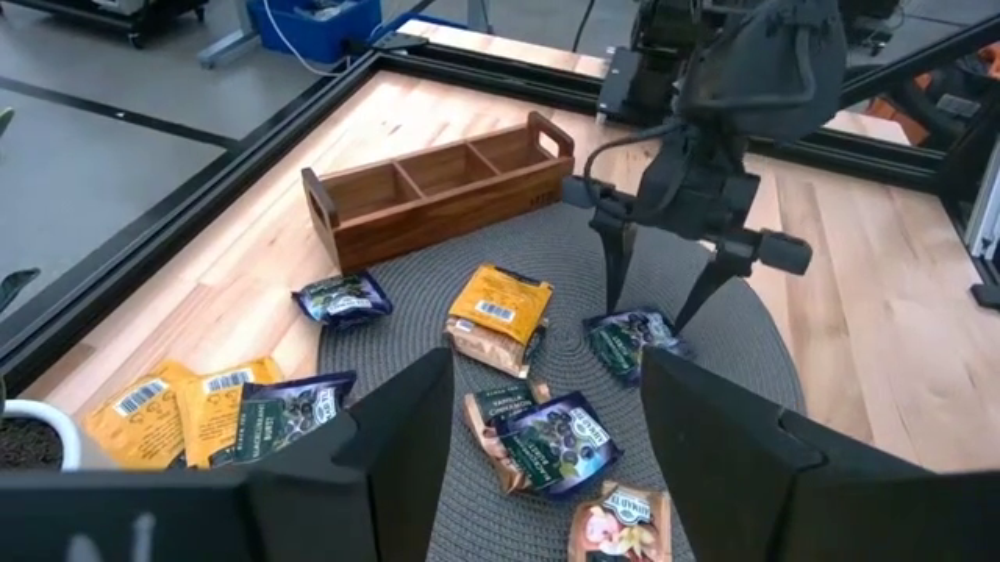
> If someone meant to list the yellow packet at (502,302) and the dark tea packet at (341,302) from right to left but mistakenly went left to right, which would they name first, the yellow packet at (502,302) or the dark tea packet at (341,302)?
The dark tea packet.
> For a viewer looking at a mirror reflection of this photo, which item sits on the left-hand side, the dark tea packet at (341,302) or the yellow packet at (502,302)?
The yellow packet.
